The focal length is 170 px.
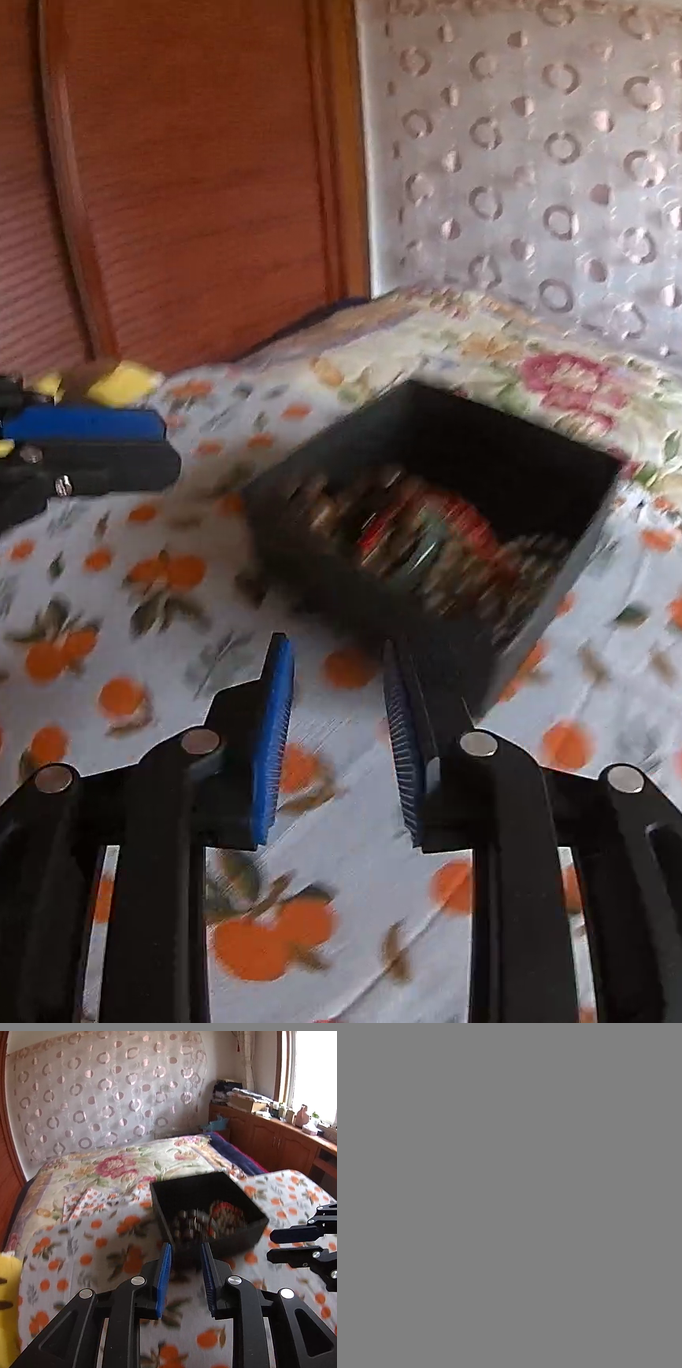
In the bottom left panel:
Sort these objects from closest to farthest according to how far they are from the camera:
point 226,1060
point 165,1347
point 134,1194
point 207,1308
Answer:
point 165,1347
point 207,1308
point 134,1194
point 226,1060

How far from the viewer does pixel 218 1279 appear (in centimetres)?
7.7

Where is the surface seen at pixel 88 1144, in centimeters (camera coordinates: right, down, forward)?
(-93.5, -64.1, 179.1)

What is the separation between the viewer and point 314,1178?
3.541 ft

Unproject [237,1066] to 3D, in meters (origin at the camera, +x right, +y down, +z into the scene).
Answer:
(0.836, -1.743, 1.613)

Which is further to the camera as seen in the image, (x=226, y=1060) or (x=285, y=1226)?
(x=226, y=1060)

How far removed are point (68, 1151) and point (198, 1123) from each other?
5.411 feet

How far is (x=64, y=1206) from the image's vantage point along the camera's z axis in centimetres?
72.4

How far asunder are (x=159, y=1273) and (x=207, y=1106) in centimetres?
233.6

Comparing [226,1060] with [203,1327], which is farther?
[226,1060]

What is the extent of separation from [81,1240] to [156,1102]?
195.2 cm

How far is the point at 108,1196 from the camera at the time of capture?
0.787 m

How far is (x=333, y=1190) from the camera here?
1.055 m

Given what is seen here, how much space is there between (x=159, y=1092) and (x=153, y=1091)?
63 millimetres

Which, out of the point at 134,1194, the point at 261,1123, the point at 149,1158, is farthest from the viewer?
the point at 261,1123

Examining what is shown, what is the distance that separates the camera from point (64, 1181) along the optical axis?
0.886 m

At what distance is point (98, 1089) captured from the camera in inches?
57.95

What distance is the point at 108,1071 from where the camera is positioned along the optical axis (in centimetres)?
139.0

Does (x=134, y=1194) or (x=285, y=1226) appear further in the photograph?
(x=134, y=1194)

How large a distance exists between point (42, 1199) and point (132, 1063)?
1.635 meters

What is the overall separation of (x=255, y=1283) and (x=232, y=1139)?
1.904 metres

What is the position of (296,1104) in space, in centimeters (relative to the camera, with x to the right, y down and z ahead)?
(137.8, -108.8, 130.2)

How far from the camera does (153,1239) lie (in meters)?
0.246
